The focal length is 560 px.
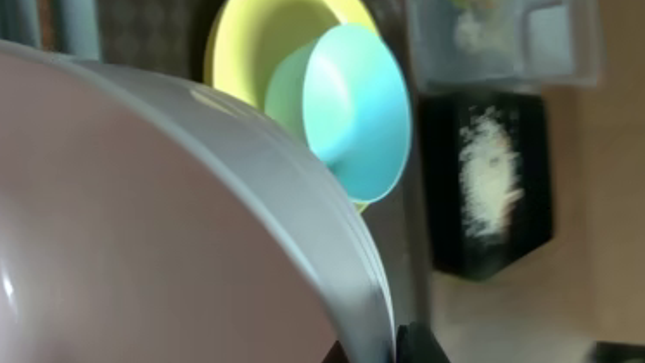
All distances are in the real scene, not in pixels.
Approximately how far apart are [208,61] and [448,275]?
34.9cm

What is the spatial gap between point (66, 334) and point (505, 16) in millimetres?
514

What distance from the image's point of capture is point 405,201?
506 mm

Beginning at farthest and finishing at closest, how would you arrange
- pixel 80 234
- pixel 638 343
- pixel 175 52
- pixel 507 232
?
pixel 638 343, pixel 507 232, pixel 175 52, pixel 80 234

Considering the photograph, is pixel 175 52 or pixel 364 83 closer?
pixel 175 52

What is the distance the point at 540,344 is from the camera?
0.768 m

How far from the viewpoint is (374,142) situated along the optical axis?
1.381ft

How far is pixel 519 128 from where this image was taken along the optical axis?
72.5cm

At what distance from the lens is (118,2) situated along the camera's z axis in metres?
0.302

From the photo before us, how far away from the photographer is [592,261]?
0.999 meters

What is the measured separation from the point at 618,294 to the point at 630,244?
0.098m

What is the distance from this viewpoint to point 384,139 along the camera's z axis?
1.376 ft

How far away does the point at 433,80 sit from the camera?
21.03 inches

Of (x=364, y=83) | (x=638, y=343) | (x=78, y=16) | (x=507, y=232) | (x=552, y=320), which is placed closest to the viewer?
(x=78, y=16)

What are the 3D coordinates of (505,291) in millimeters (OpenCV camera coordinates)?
(226, 135, 680)

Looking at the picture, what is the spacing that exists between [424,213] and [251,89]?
235 mm

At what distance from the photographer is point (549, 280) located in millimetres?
809

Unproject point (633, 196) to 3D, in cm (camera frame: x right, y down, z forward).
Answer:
(55.8, 2.7, 95.6)

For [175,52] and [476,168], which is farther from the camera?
[476,168]

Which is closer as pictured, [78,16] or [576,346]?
[78,16]

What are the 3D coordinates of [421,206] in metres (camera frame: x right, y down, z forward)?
(0.093, 0.023, 0.525)

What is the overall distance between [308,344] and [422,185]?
0.431m
